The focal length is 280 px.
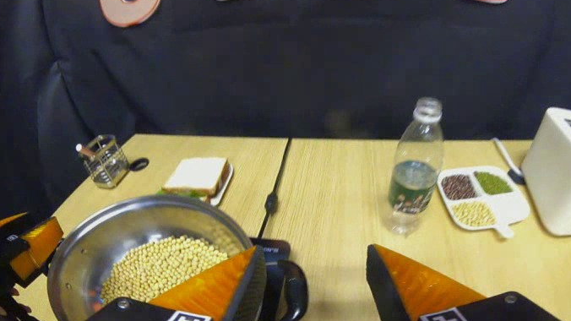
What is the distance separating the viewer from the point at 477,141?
56.6 cm

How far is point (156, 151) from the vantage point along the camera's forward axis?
643mm

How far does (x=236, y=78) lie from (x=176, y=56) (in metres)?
0.164

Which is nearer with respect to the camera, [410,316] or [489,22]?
[410,316]

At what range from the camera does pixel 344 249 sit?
37.7 centimetres

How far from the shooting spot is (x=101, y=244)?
0.955 ft

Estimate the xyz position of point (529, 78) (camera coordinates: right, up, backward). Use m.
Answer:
(0.648, 0.231, -0.471)

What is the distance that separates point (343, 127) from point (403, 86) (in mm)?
189

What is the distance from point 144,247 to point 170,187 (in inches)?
5.59

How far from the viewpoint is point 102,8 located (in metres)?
0.461

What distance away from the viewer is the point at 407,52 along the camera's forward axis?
0.519 metres

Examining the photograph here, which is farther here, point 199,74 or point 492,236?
point 199,74

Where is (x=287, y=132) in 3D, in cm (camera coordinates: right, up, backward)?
(0.5, 8.2, -68.9)

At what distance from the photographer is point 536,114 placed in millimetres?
527

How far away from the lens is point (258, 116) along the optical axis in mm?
664

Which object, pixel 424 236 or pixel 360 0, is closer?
pixel 424 236

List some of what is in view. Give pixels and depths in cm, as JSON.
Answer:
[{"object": "desk", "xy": [345, 198], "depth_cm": 46.8}, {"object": "dark induction cooktop", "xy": [277, 245], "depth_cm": 32.3}]

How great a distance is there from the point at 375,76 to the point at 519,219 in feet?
1.507
